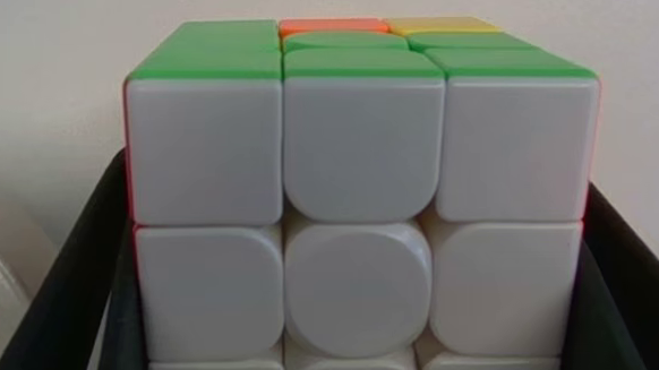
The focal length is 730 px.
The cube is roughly 20 millimeters across.
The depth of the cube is 99 millimeters.
